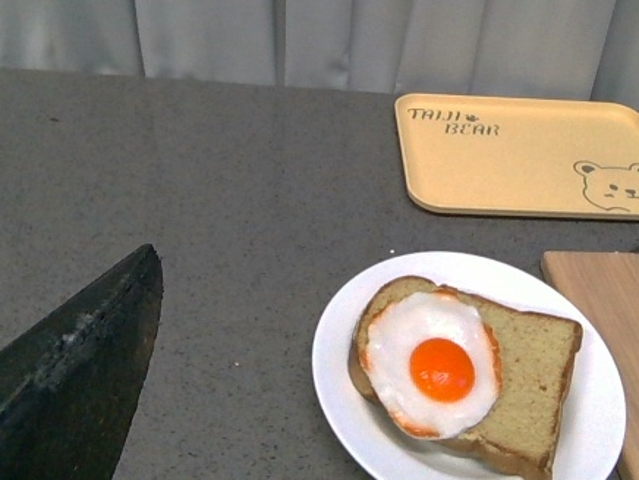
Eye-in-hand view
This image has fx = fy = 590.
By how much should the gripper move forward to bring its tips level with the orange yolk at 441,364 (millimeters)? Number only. 160
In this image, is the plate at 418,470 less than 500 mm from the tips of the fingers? yes
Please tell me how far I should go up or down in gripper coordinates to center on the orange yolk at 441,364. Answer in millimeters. down by 211
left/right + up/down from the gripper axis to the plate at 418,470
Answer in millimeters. right by 29, down by 247
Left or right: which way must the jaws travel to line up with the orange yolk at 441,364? right
